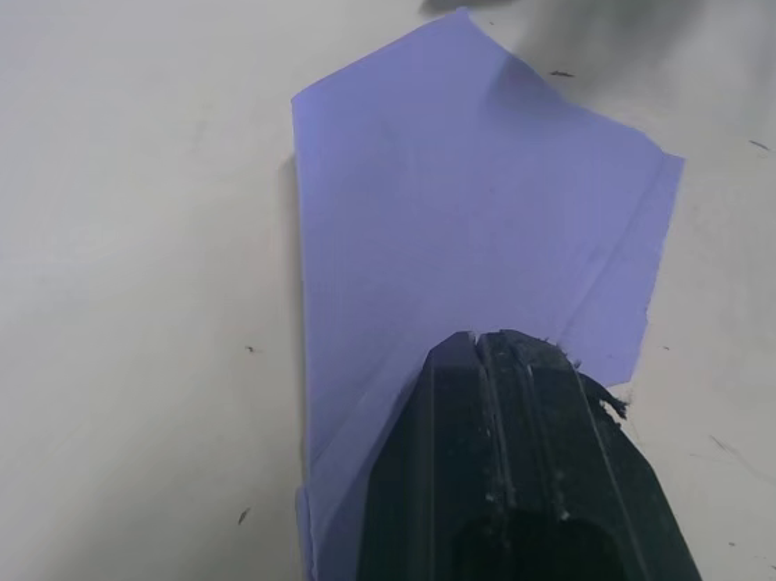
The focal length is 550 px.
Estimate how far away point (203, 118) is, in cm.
13.7
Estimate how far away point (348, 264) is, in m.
0.106
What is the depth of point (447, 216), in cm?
11.4
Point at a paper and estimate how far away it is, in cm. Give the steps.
Location: (470, 202)
Endpoints: (304, 325), (645, 319)
Size in the image = sqrt((645 - 304)**2 + (325 - 319)**2) = 341 px
Physical size ~ 6.8 cm
Distance = focal length * physical size / size in the image = 550 * 6.8 / 341 = 11.0 cm
